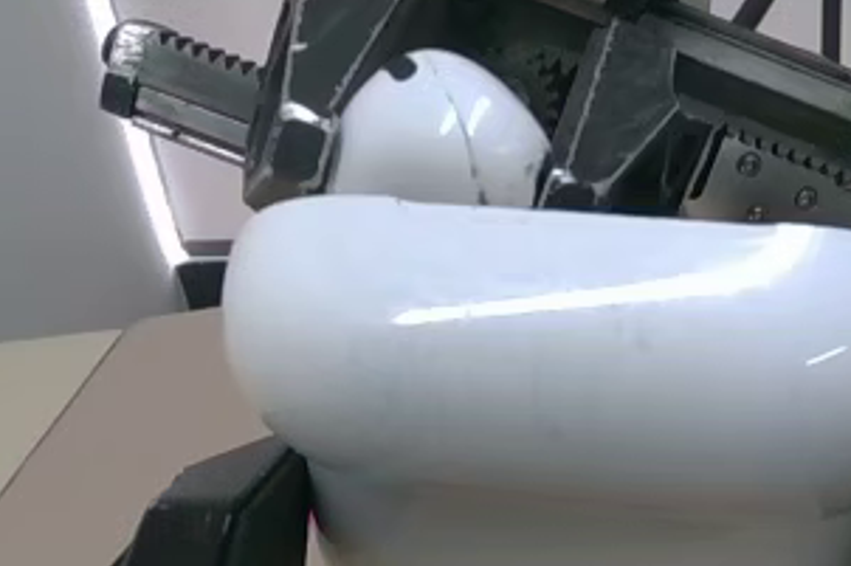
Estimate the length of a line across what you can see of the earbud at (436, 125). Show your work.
Real size ~ 2.4 cm
Edge pixels: (342, 117), (544, 135)
Size in pixels = sqrt((544 - 342)**2 + (135 - 117)**2) = 203 px
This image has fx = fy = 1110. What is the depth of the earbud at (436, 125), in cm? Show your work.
Distance = focal length * real size / size in pixels = 1110 * 2.4 / 203 = 13.1 cm
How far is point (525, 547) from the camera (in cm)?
9.7
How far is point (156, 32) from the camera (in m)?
0.152
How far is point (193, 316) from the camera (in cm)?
75.2
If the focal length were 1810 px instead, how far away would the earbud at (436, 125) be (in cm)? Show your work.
Distance = focal length * real size / size in pixels = 1810 * 2.4 / 203 = 21.4 cm
